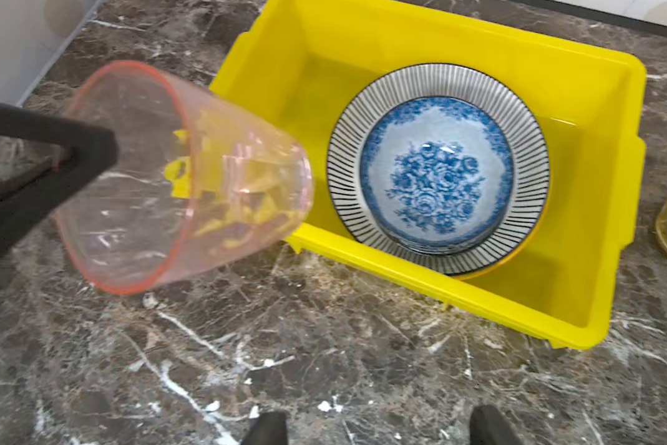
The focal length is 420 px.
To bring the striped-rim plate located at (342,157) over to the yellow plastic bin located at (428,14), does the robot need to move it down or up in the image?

Up

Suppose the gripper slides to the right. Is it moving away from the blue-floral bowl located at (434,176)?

No

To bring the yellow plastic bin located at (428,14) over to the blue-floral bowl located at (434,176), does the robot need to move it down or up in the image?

Down

